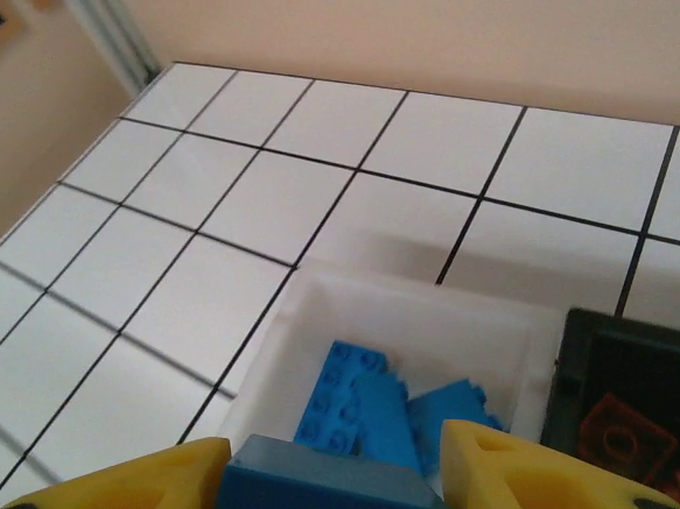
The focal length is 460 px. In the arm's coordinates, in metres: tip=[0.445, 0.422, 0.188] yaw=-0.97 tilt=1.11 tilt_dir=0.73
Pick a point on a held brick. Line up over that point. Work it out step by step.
Held brick: at (334, 508)
Spot straight below the gripper: (325, 454)
Offset right in the picture ≈ 0.005 m
Offset up in the picture ≈ -0.013 m
Picture right, in the arm's axes = (cos(yaw), sin(yaw)) = (cos(-0.97), sin(-0.97)) = (0.565, -0.825)
Picture up, in the arm's axes = (-sin(yaw), cos(yaw)) = (0.825, 0.565)
Move = offset right × picture right + offset up × picture up = 0.005 × (0.565, -0.825) + (-0.013) × (0.825, 0.565) = (-0.008, -0.011) m
Target = tip + move = (0.445, 0.422) + (-0.008, -0.011) = (0.437, 0.411) m
Distance to move = √((-0.008)² + (-0.011)²) = 0.014 m
Lined up to begin with (within 0.02 m)? 0.014 < 0.02, so yes
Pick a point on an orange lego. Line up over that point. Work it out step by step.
Orange lego: at (619, 437)
Spot straight below the gripper: (325, 454)
Offset right in the picture ≈ 0.099 m
Offset up in the picture ≈ 0.037 m
Picture right, in the arm's axes = (cos(yaw), sin(yaw)) = (cos(-0.97), sin(-0.97)) = (0.565, -0.825)
Picture up, in the arm's axes = (-sin(yaw), cos(yaw)) = (0.825, 0.565)
Move = offset right × picture right + offset up × picture up = 0.099 × (0.565, -0.825) + 0.037 × (0.825, 0.565) = (0.086, -0.061) m
Target = tip + move = (0.445, 0.422) + (0.086, -0.061) = (0.531, 0.361) m
Distance to move = √(0.086² + (-0.061)²) = 0.105 m
Lined up to begin with (within 0.02 m)? 0.105 ≥ 0.02, so no
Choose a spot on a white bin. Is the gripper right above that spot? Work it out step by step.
White bin: at (409, 310)
Spot straight below the gripper: (325, 454)
Offset right in the picture ≈ 0.018 m
Offset up in the picture ≈ 0.092 m
Picture right, in the arm's axes = (cos(yaw), sin(yaw)) = (cos(-0.97), sin(-0.97)) = (0.565, -0.825)
Picture up, in the arm's axes = (-sin(yaw), cos(yaw)) = (0.825, 0.565)
Move = offset right × picture right + offset up × picture up = 0.018 × (0.565, -0.825) + 0.092 × (0.825, 0.565) = (0.086, 0.037) m
Target = tip + move = (0.445, 0.422) + (0.086, 0.037) = (0.531, 0.459) m
Distance to move = √(0.086² + 0.037²) = 0.094 m
Lined up (within 0.02 m)? 0.094 ≥ 0.02, so no
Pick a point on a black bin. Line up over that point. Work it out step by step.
Black bin: at (579, 338)
Spot straight below the gripper: (325, 454)
Offset right in the picture ≈ 0.080 m
Offset up in the picture ≈ 0.059 m
Picture right, in the arm's axes = (cos(yaw), sin(yaw)) = (cos(-0.97), sin(-0.97)) = (0.565, -0.825)
Picture up, in the arm's axes = (-sin(yaw), cos(yaw)) = (0.825, 0.565)
Move = offset right × picture right + offset up × picture up = 0.080 × (0.565, -0.825) + 0.059 × (0.825, 0.565) = (0.094, -0.033) m
Target = tip + move = (0.445, 0.422) + (0.094, -0.033) = (0.539, 0.389) m
Distance to move = √(0.094² + (-0.033)²) = 0.100 m
Lined up to begin with (within 0.02 m)? 0.100 ≥ 0.02, so no
